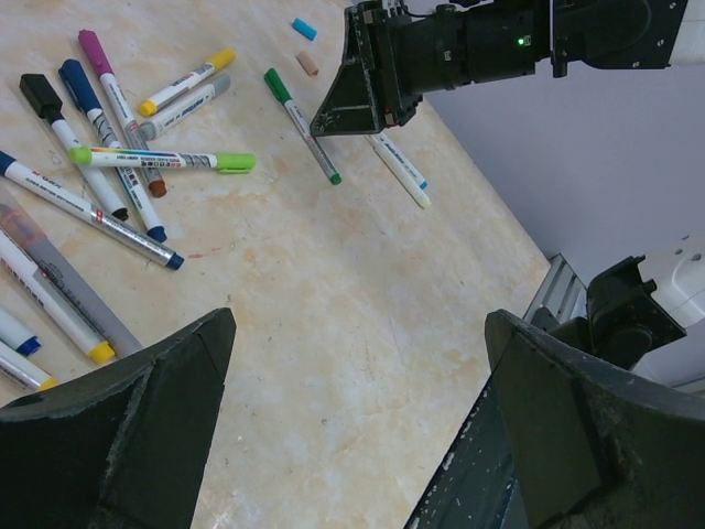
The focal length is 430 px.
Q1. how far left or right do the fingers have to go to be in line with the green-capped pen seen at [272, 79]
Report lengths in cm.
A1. 9.1 left

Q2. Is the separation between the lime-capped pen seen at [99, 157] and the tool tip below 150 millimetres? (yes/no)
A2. No.

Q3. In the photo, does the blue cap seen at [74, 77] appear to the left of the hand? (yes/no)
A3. Yes.

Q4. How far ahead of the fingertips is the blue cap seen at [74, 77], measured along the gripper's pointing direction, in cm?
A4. 19.0

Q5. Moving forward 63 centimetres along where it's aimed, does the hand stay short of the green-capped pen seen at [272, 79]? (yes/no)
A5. No.

